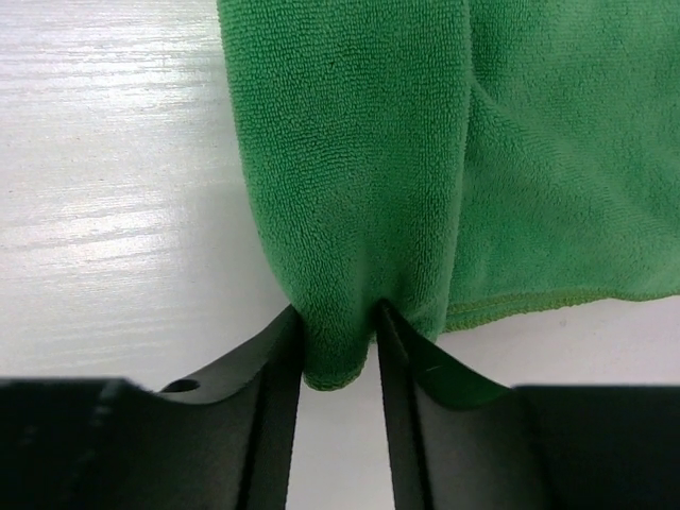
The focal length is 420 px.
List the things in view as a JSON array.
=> ["green towel", "black gripper fingers", "white surface"]
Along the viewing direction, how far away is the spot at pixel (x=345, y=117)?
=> 11.6 cm
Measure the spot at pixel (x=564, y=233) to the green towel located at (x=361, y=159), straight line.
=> 8.3 cm
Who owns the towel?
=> Can't tell from the photo.
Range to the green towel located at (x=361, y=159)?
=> 12.1 cm
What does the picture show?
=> Two black gripper fingers are at the corner of a folded green towel lying on a pale, faintly grained surface.
